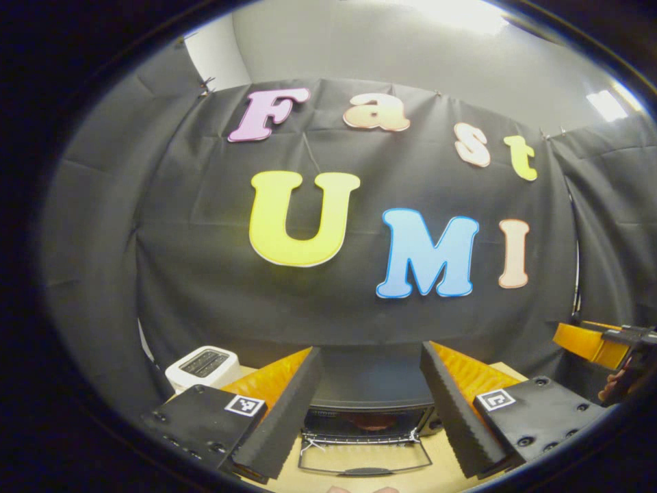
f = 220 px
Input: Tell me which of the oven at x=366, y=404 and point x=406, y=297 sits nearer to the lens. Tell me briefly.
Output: The oven at x=366, y=404 is the nearer one.
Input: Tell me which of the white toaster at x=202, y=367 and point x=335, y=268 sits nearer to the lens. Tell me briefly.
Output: The white toaster at x=202, y=367 is the nearer one.
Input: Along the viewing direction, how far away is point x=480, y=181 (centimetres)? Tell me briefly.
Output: It's about 64.5 cm away.
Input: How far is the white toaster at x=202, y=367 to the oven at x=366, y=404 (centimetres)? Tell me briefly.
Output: Best guess: 40.7 cm.
